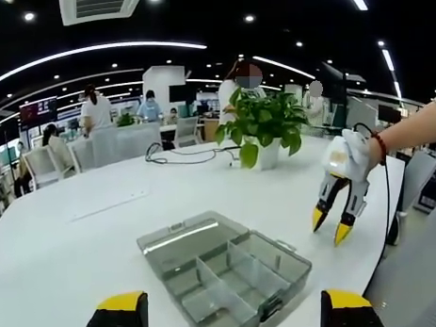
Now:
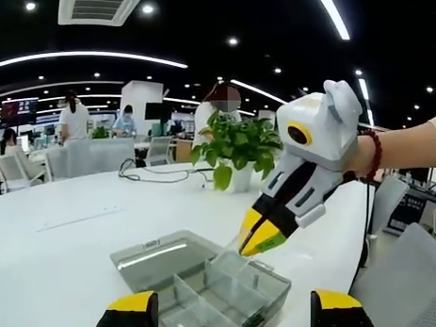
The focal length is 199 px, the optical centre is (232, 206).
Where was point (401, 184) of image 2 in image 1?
[431, 159]
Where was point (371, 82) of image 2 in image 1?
[395, 53]
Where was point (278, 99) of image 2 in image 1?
[303, 72]
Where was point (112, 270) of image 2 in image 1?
[138, 255]
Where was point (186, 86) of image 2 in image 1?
[208, 66]
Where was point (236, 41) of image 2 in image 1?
[253, 18]
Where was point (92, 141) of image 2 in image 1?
[117, 130]
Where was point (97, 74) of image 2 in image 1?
[115, 65]
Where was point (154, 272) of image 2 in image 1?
[179, 255]
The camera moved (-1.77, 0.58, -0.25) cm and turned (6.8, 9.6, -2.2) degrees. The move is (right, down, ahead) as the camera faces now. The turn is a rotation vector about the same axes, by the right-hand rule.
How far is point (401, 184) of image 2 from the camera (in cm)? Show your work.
Match in image 1: (431, 159)
Lens distortion: too large to triangulate
Depth ≈ 87.2 cm
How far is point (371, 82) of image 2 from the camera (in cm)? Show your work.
Match in image 1: (395, 53)
Lens distortion: too large to triangulate
Depth ≈ 310.3 cm
